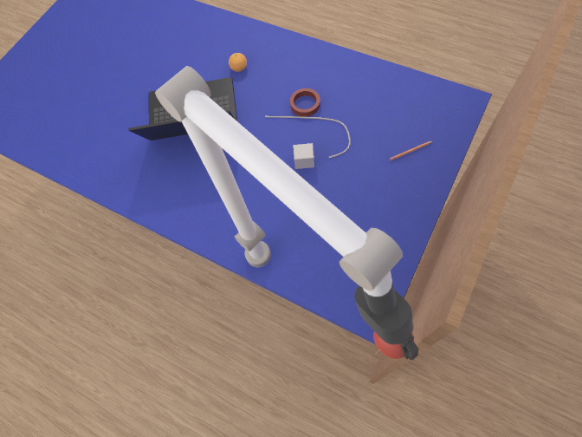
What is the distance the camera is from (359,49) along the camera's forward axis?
8.885ft

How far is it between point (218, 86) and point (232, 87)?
0.165ft

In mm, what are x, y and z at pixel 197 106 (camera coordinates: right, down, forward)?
(-132, -157, 609)

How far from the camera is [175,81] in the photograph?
0.614 meters

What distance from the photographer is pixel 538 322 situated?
1.978 m

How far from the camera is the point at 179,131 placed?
1.396m

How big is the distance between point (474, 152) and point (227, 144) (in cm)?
207.0

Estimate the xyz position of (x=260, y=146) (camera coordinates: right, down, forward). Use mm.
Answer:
(-42, -98, 592)

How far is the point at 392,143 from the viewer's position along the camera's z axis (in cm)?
138.2

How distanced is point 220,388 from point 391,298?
1557 millimetres

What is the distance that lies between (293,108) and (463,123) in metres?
0.544

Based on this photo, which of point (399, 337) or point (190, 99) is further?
point (399, 337)

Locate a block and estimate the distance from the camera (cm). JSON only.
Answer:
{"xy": [303, 156], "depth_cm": 132.0}

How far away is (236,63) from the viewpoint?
4.937ft

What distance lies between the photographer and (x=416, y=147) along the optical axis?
135.9 cm

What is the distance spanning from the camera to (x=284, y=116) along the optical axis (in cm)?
145.1

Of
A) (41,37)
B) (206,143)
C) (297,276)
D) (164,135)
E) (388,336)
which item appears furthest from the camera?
(41,37)
